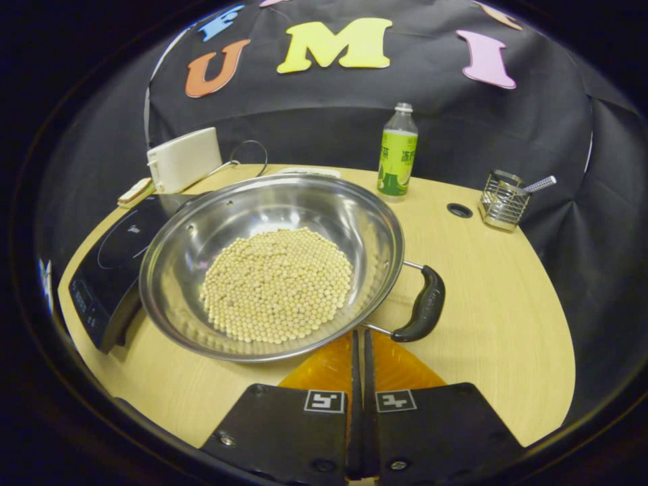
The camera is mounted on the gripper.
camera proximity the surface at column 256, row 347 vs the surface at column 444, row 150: the surface at column 256, row 347
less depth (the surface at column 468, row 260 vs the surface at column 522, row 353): the surface at column 522, row 353
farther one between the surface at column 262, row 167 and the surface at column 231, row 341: the surface at column 262, row 167
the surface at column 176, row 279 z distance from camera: 205 millimetres
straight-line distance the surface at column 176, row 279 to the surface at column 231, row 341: 110 millimetres
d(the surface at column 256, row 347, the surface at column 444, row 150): 681 millimetres
